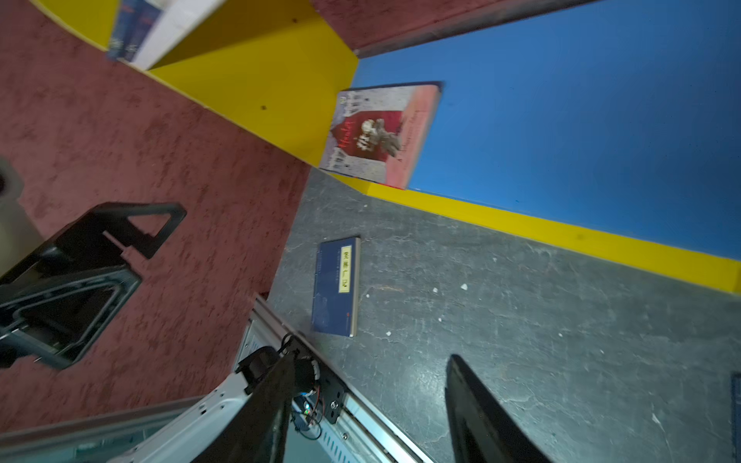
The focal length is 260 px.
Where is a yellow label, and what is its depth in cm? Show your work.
Location: (345, 251)
Edges: (344, 292), (346, 246)
Apparent span = √((346 − 344)² + (292 − 246)²) = 46 px
Actual span ≈ 9.2 cm
Depth = focal length × actual span / apparent span = 260 × 9.2 / 46 = 52.0 cm
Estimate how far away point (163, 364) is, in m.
0.64
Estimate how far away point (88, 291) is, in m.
0.20
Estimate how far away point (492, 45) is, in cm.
30.4
